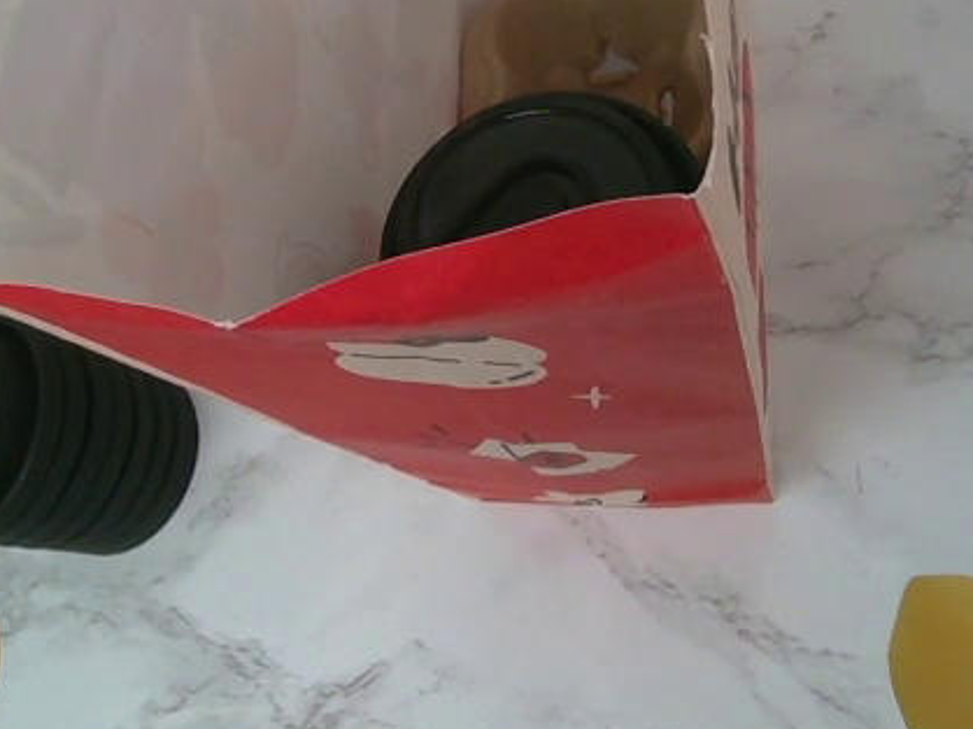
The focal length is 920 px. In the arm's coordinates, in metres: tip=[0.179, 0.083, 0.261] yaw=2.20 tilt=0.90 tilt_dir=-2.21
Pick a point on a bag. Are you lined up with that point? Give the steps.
Bag: at (508, 373)
Spot straight below the gripper: (711, 654)
Offset right in the image: about -0.011 m
Offset up in the image: about 0.044 m
Image right, in the arm's axes = (cos(yaw), sin(yaw)) = (cos(2.20), sin(2.20)) = (-0.589, 0.808)
Image up, in the arm's axes = (-sin(yaw), cos(yaw)) = (-0.808, -0.589)
Move = offset right * image right + offset up * image up = -0.011 * (-0.589, 0.808) + 0.044 * (-0.808, -0.589) = (-0.029, -0.035) m
Target = tip + move = (0.179, 0.083) + (-0.029, -0.035) = (0.150, 0.048) m
Distance to move = sqrt((-0.029)^2 + (-0.035)^2) = 0.045 m
Lined up (within 0.02 m)? 0.045 >= 0.02, so no
